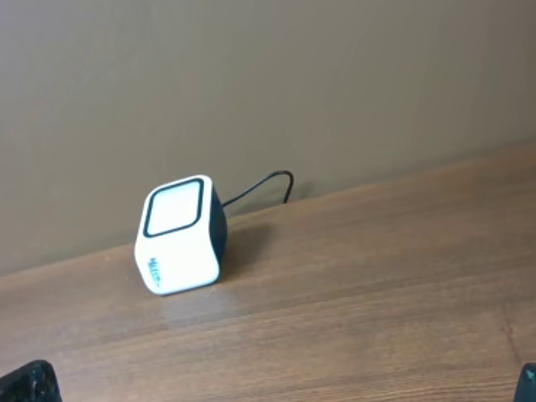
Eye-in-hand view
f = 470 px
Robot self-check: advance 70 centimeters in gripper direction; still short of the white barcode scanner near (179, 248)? No
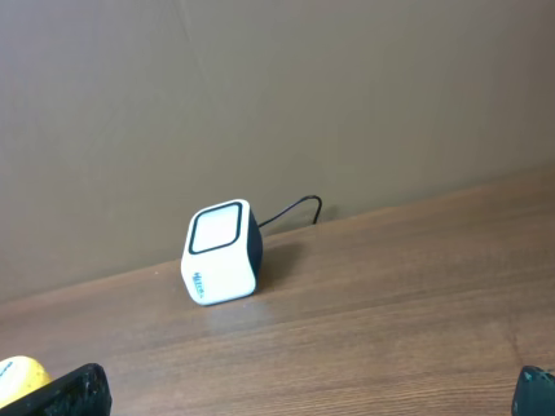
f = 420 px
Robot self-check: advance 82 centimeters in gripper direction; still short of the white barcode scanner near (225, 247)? No
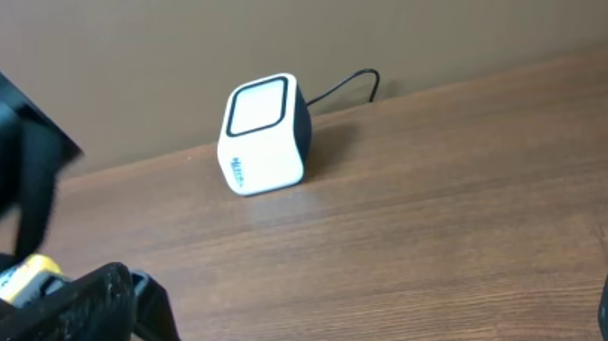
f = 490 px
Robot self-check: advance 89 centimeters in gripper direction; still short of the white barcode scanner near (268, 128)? No
